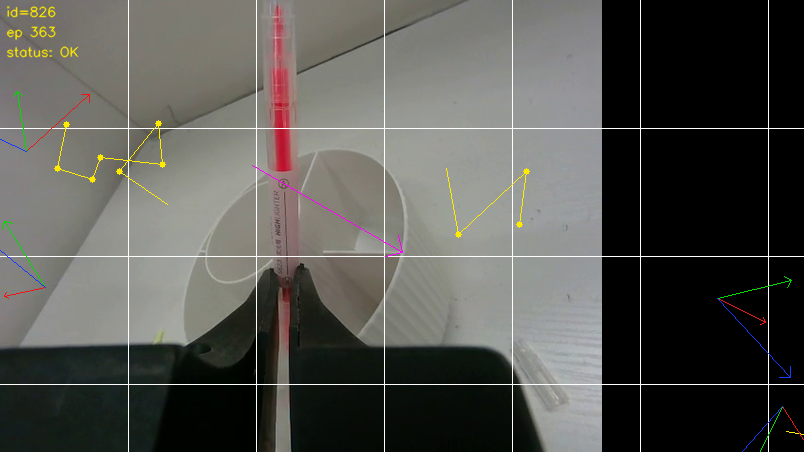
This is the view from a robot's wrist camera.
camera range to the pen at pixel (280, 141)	115 mm
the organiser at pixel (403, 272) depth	156 mm
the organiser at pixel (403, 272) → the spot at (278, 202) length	65 mm
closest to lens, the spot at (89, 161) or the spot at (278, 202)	the spot at (278, 202)
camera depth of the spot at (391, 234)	256 mm
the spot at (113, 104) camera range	771 mm
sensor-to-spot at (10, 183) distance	631 mm
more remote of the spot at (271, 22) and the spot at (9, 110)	the spot at (9, 110)
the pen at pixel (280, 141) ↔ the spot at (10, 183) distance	717 mm
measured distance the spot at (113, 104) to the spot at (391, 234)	738 mm
